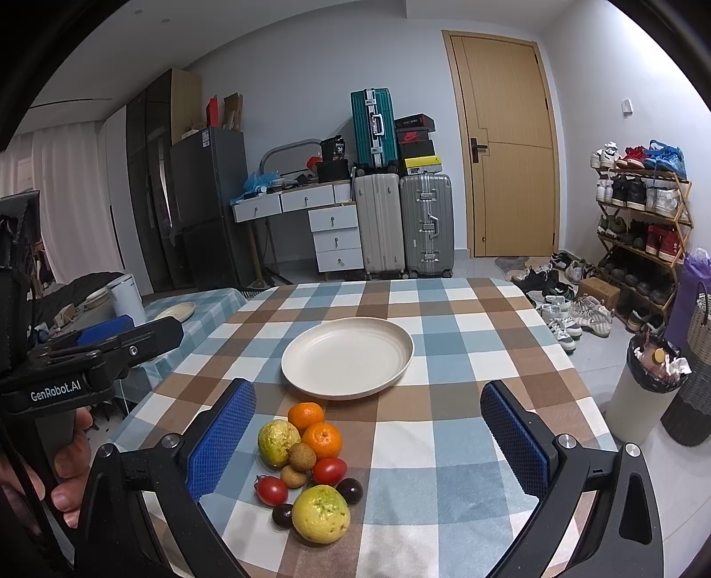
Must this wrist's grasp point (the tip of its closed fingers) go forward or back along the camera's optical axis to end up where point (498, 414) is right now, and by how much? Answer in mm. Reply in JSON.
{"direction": "back", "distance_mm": 40}

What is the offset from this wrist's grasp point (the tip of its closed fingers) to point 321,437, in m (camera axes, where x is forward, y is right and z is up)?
(0.126, -0.050, -0.096)

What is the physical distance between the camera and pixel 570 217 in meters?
2.019

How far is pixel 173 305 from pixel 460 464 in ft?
4.420

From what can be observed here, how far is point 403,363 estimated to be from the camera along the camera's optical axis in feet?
1.291

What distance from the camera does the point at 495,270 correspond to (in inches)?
81.59

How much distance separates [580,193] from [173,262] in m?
4.027

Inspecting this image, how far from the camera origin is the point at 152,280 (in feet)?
7.984

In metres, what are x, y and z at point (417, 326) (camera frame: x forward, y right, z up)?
(0.505, 0.092, -0.035)

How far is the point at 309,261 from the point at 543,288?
6.579ft

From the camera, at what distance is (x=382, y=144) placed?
1.759 metres

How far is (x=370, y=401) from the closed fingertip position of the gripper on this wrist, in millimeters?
233

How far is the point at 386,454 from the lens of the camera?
26.7cm

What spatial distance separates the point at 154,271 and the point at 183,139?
1519mm

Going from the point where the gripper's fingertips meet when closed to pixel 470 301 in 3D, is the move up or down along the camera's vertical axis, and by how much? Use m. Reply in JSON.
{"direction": "up", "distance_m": 0.050}

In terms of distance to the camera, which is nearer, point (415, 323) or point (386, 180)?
point (415, 323)

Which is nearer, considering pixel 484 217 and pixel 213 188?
pixel 213 188

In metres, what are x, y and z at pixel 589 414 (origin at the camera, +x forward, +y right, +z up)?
(0.243, 0.283, -0.136)

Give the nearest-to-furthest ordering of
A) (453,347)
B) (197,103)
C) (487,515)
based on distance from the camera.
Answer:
(487,515) < (453,347) < (197,103)

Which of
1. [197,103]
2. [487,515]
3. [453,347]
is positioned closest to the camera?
[487,515]

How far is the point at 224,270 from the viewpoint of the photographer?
2.177 metres

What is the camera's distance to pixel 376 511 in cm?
20.3

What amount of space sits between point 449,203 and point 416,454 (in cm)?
184.7

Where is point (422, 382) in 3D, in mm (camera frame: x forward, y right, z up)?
(367, 76, -104)

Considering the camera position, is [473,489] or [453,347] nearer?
[473,489]

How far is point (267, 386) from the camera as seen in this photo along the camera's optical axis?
1.287 ft

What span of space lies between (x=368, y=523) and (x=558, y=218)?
2912 millimetres
